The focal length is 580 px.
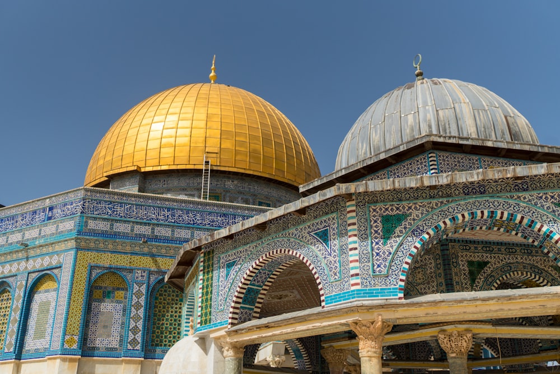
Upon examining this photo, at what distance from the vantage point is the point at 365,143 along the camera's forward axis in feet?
36.1

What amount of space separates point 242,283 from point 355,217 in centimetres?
226

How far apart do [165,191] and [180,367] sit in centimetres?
762

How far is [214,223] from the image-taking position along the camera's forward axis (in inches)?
539

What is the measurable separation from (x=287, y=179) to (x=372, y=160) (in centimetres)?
760

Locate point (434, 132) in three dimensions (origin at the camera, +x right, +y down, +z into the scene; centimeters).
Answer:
(271, -96, 1014)

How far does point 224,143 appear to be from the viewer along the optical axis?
16.8 meters

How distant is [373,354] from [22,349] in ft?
27.1

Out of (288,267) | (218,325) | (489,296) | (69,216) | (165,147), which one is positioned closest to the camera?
(489,296)

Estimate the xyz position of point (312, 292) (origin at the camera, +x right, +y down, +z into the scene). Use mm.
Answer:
(658, 2115, 11656)

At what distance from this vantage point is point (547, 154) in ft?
32.0

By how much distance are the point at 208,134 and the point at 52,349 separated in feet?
24.8

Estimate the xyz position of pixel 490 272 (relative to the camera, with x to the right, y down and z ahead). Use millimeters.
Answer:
(3353, 1362, 9227)

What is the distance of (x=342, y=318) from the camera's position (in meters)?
7.10

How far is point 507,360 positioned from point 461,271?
2565 mm

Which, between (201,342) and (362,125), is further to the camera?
(362,125)

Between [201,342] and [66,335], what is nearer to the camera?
[201,342]

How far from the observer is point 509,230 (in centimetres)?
739

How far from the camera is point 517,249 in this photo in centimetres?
955

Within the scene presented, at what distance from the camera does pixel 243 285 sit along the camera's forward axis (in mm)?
8703

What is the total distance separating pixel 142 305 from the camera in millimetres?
12289

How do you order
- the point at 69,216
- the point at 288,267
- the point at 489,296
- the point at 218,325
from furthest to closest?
the point at 69,216 > the point at 288,267 > the point at 218,325 > the point at 489,296

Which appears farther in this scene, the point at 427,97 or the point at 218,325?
the point at 427,97
